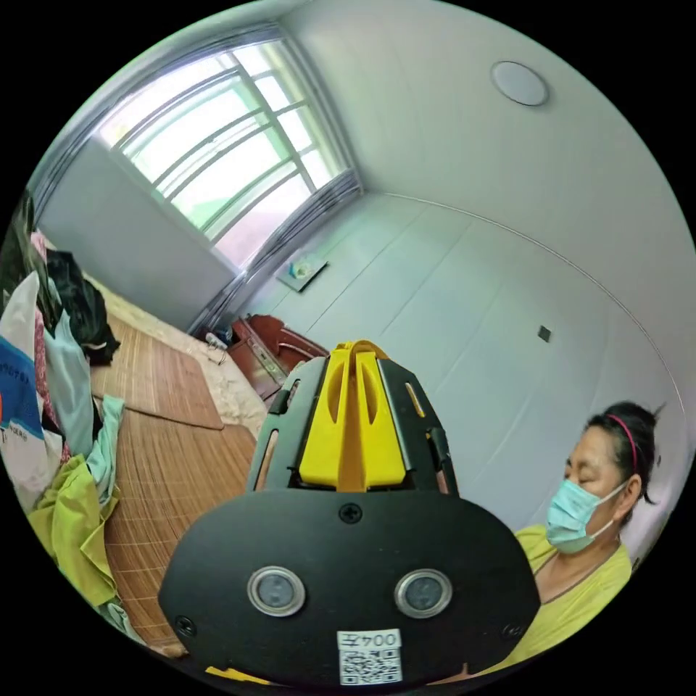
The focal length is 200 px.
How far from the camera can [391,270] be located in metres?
2.23

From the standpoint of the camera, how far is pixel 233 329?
252.2 cm

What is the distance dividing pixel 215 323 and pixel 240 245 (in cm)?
120.6

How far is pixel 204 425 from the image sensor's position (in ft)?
3.46

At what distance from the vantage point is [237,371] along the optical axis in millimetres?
1966

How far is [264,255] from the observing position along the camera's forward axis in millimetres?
2718

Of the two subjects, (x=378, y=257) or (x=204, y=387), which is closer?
(x=204, y=387)

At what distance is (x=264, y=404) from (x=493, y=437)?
1.94 meters

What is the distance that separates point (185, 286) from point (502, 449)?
3953mm

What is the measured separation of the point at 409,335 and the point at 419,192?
2.38 metres

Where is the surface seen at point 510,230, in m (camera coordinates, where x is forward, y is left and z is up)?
(1.859, -2.036, 1.606)

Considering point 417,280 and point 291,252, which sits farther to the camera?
point 291,252

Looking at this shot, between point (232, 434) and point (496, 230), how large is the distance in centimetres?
348.5

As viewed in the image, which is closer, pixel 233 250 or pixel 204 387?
pixel 204 387

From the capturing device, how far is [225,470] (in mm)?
893

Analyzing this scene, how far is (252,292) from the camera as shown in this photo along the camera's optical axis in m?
2.91

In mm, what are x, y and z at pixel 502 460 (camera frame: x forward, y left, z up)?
(1214, -1165, -827)

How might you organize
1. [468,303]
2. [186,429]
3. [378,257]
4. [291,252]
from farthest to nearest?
[291,252]
[378,257]
[468,303]
[186,429]

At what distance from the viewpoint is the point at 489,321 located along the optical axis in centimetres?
163.3

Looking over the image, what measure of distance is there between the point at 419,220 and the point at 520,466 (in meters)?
3.06

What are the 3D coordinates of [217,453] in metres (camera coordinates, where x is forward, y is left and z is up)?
(0.951, 0.789, -0.572)

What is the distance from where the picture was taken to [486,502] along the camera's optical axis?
1127 millimetres

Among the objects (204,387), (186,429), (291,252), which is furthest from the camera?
(291,252)
